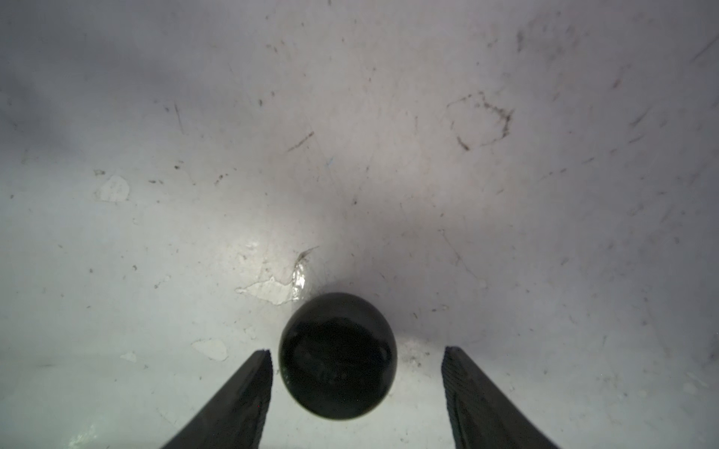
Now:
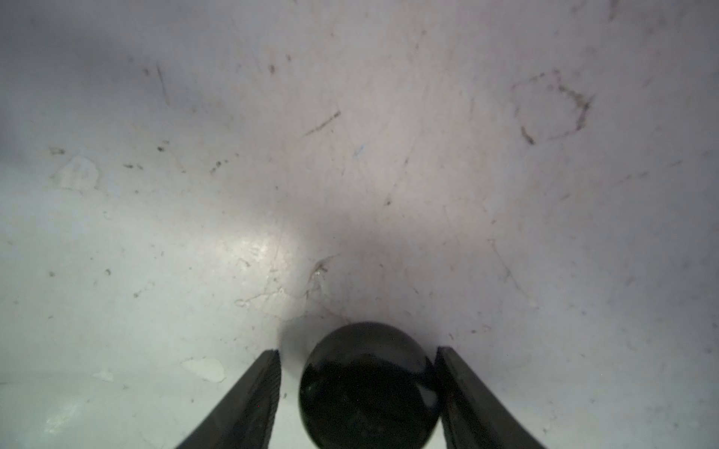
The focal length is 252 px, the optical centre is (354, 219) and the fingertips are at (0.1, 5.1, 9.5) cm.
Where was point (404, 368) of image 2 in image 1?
[367, 329]
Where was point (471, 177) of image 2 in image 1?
[420, 179]
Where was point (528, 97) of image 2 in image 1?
[460, 113]
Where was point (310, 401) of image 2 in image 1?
[288, 357]
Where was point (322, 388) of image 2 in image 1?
[298, 346]
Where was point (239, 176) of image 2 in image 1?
[237, 185]
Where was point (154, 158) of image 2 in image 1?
[172, 174]
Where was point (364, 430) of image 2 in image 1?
[330, 379]
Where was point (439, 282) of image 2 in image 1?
[401, 268]
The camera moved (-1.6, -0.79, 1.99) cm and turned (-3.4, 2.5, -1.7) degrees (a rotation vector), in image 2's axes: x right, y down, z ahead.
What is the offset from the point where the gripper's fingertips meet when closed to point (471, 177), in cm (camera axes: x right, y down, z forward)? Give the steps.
Match in image 1: (420, 179)
Lens distortion: small
With the camera's turn undone = (420, 179) rotated by (3.4, -2.5, 1.7) degrees = (410, 166)
Parallax in x = 410 − 471 = -61 px
Pixels from centre = 410 − 354 = 56 px
Depth = (focal length × move right − pixels from centre × move ahead) ÷ parallax = (252 × (-1.6) − 56 × 1.99) ÷ (-61) = (-403.2 − 111.44) ÷ (-61) = -514.64 ÷ (-61) = 8.4 cm
Right of the camera = (x − centre x) × depth ÷ focal length = (471 − 354) × 8.4 ÷ 252 = 3.9 cm
Down from the camera = (y − centre y) × depth ÷ focal length = (177 − 219) × 8.4 ÷ 252 = -1.4 cm
Offset = (right, down, depth) − fingertips = (3.9, -1.4, 8.4) − (0.1, 5.1, 9.5) = (3.8, -6.5, -1.1) cm
Would closing now pinch that exact spot? no
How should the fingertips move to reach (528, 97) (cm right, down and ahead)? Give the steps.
Match in image 1: (460, 113)
Lens distortion: small
With the camera's turn undone = (460, 113) rotated by (3.4, -2.5, 1.7) degrees = (453, 100)
Parallax in x = 453 − 528 = -75 px
Pixels from centre = 453 − 354 = 99 px
Depth = (focal length × move right − pixels from centre × move ahead) ÷ parallax = (252 × (-1.6) − 99 × 1.99) ÷ (-75) = (-403.2 − 197.01) ÷ (-75) = -600.21 ÷ (-75) = 8.0 cm
Right of the camera ≈ 5.5 cm
Down from the camera ≈ -3.6 cm
Offset = (right, down, depth) − fingertips = (5.5, -3.6, 8.0) − (0.1, 5.1, 9.5) = (5.4, -8.7, -1.5) cm
Would closing now pinch that exact spot? no
